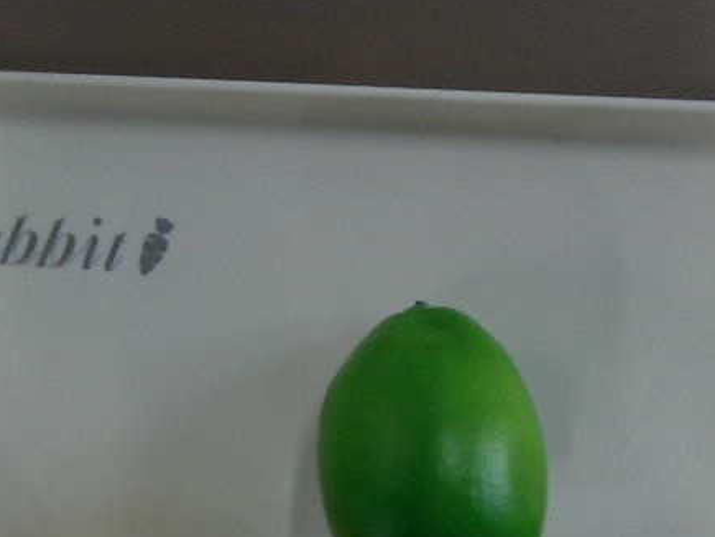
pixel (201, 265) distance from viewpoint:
8.5 inches.
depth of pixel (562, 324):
7.9 inches.
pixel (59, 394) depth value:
8.8 inches.
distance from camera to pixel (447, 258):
8.1 inches.
